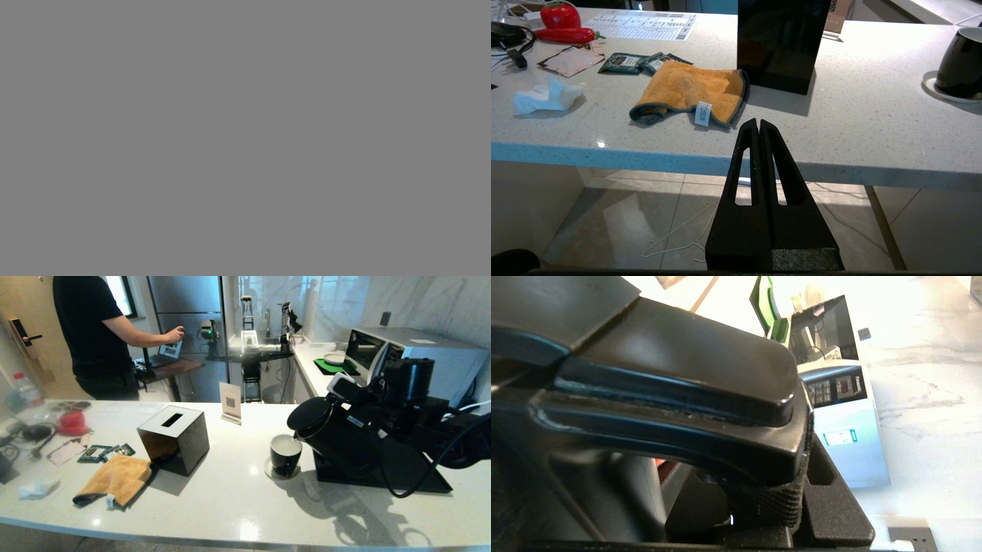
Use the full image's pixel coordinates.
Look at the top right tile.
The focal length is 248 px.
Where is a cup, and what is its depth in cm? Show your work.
Pixel: (961, 64)
Opposite edges: (958, 30), (958, 97)
Apparent size = 97 - 30 = 67 px
Actual size: about 11.4 cm
Depth = focal length * actual size / apparent size = 248 * 11.4 / 67 = 42.2 cm
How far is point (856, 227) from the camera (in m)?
1.157
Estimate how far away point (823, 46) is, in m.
0.606
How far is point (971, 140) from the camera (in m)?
0.378
